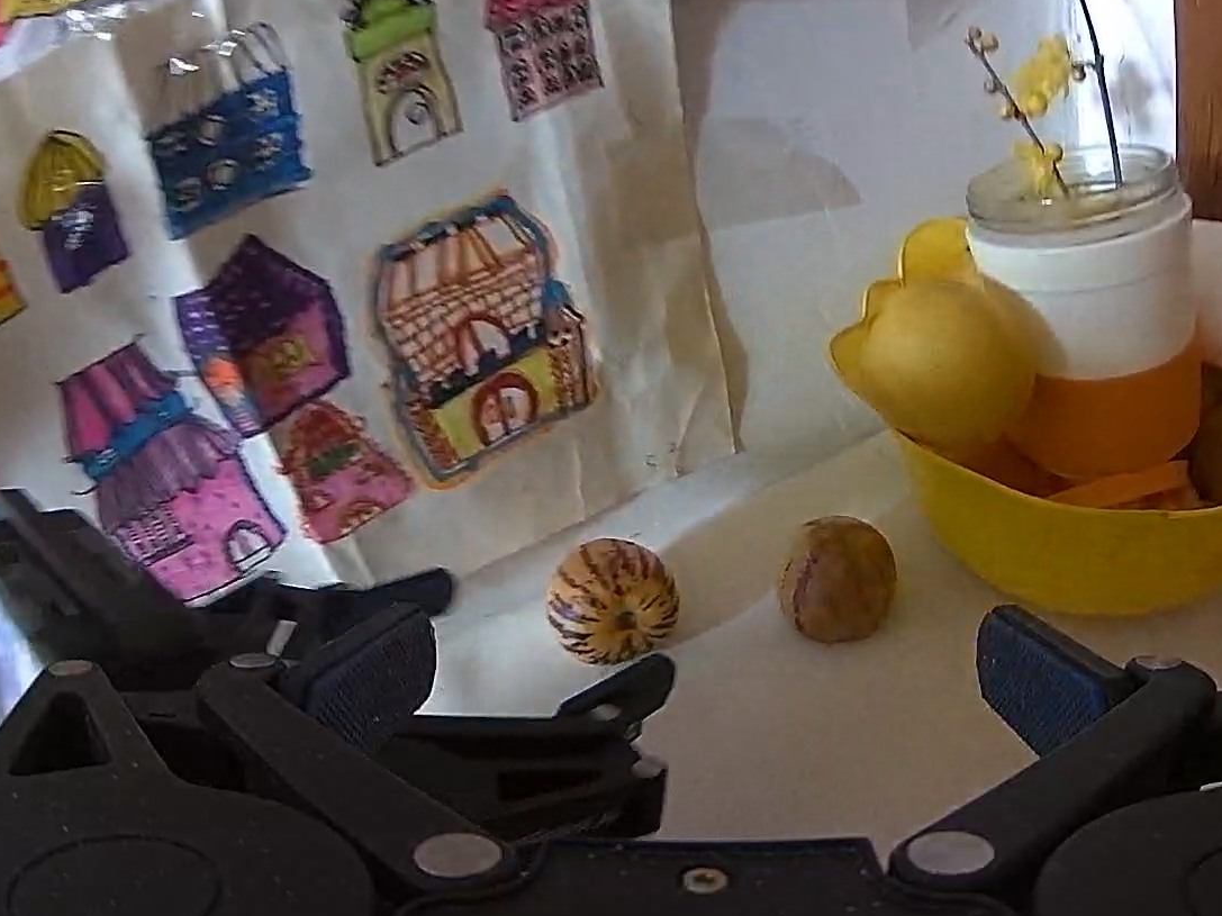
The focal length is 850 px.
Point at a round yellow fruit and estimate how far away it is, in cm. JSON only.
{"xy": [949, 359], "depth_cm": 25.1}
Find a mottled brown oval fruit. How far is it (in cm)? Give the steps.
Pixel: (836, 591)
Edge pixels: (820, 640), (860, 521)
Span in pixels = √((860 - 820)² + (640 - 521)²) = 126 px
Real span ≈ 4.9 cm
Distance = focal length × real span / span in pixels = 850 × 4.9 / 126 = 33.1 cm
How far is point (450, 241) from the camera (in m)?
0.292
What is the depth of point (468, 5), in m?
0.254
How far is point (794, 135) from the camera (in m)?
0.335
